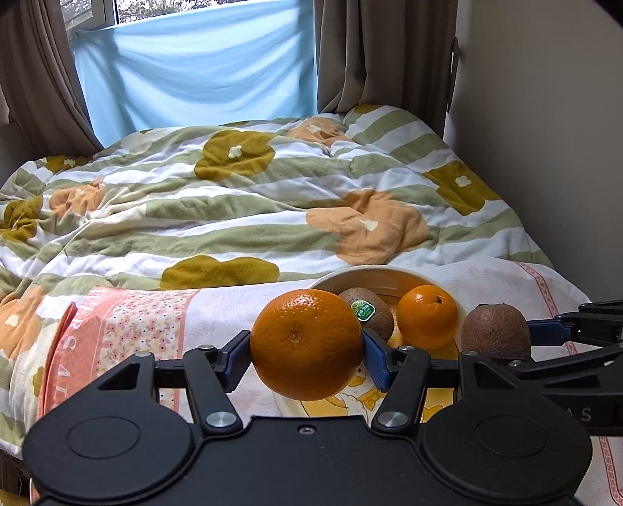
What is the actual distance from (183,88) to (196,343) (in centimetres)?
132.0

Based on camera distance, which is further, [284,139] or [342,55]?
[342,55]

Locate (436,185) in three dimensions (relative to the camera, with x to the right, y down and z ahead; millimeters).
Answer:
(379, -249, 764)

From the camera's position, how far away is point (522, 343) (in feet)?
0.453

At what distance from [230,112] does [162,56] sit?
461 millimetres

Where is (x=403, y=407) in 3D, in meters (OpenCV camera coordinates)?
(0.025, 0.035, 0.066)

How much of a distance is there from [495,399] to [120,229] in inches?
32.53

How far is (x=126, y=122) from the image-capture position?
3.692 feet

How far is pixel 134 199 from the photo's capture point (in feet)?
2.406

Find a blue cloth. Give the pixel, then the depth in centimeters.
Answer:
(203,66), 103.0 centimeters

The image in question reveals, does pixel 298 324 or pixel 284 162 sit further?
pixel 284 162

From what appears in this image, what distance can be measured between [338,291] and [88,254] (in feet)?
2.373

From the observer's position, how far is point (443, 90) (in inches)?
39.83

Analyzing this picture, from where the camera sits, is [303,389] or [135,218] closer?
[303,389]

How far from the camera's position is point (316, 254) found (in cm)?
59.5

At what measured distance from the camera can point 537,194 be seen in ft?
2.365

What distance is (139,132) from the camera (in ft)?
3.223

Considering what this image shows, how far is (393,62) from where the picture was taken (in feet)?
2.931
